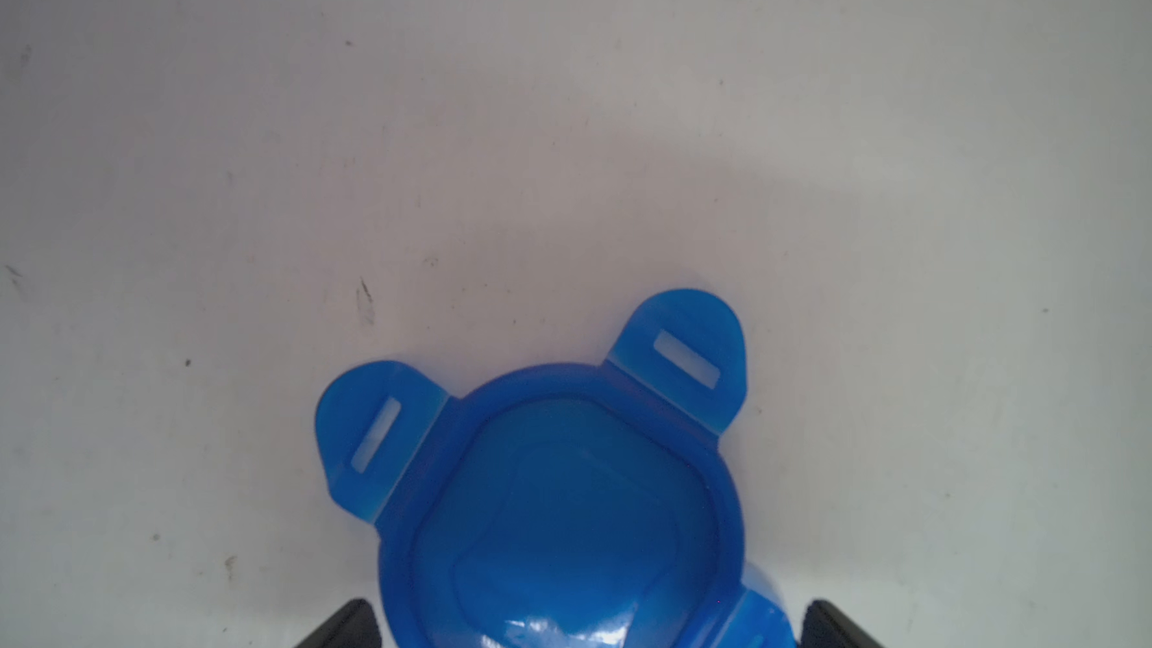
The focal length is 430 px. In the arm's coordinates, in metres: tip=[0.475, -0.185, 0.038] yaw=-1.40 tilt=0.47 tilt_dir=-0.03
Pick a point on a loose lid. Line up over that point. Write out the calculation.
Loose lid: at (571, 529)
Going straight down, the gripper lands at: (565, 600)
Gap right in the image ≈ 0.003 m
Gap up in the image ≈ 0.015 m
Image right, in the arm's axes = (cos(yaw), sin(yaw)) = (cos(-1.40), sin(-1.40)) = (0.170, -0.985)
Image up, in the arm's axes = (-sin(yaw), cos(yaw)) = (0.985, 0.170)
Move = gap right × image right + gap up × image up = 0.003 × (0.170, -0.985) + 0.015 × (0.985, 0.170) = (0.015, 0.000) m
Goal = tip + move = (0.475, -0.185) + (0.015, 0.000) = (0.490, -0.185) m
Distance to move = √(0.015² + 0.000²) = 0.015 m
Lined up before moving (within 0.02 m)? 0.015 < 0.02, so yes
